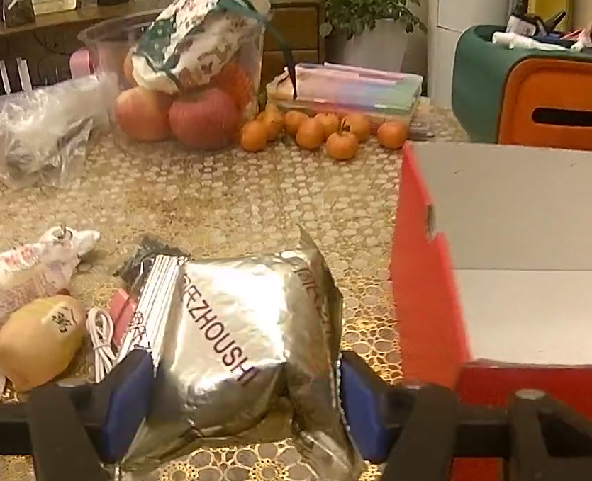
**Range to the spot at pixel column 538, row 21 in cm?**
52.6 cm

**Find the distance between the spot at pixel column 298, row 402 and the silver packet at column 235, row 348. I need it in cm.**
2.1 cm

**distance camera the silver packet at column 235, row 348
I need it in cm.**
12.9 cm

**So how far away from us is the table at column 229, row 207 in this picture in cm?**
49.6 cm

**Any idea how far the spot at pixel column 538, row 21 is from the table at column 229, row 207 in cm?**
41.0 cm

**dist the spot at pixel column 1, row 343 to the spot at pixel column 466, row 216 in cm?**
33.1 cm

**How far into the scene is the spot at pixel column 466, row 216, counting from the camera in cm?**
37.9 cm

**How far is the spot at pixel column 101, row 40 from me, looking through this camera in cm?**
57.4 cm

